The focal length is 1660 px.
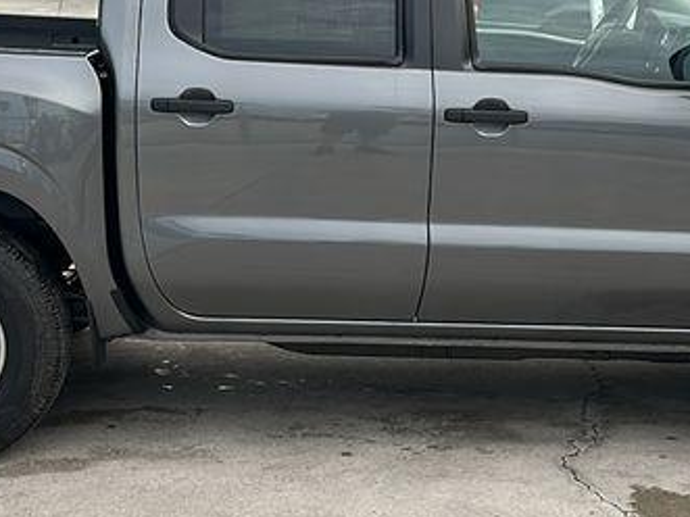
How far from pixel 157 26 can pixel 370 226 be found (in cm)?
91

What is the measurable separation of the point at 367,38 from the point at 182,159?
2.28 ft

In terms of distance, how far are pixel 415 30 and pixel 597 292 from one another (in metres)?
1.00

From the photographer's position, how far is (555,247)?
5.18 m

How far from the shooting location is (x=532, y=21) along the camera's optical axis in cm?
523

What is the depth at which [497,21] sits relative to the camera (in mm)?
5219

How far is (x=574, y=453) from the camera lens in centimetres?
559

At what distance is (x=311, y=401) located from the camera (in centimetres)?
616

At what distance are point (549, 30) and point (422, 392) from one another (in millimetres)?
1659

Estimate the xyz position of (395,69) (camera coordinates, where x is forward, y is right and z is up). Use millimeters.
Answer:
(5168, 156, 589)

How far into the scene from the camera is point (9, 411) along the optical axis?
529cm

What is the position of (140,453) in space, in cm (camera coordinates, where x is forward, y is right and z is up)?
(554, -67, -64)

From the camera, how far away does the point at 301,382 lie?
6397 millimetres

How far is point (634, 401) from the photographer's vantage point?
6.19 metres

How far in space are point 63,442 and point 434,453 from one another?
1243 millimetres

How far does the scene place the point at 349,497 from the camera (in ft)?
16.9

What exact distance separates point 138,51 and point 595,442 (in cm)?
204

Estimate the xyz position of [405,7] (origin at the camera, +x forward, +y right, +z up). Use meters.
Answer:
(5.21, 0.19, 0.79)
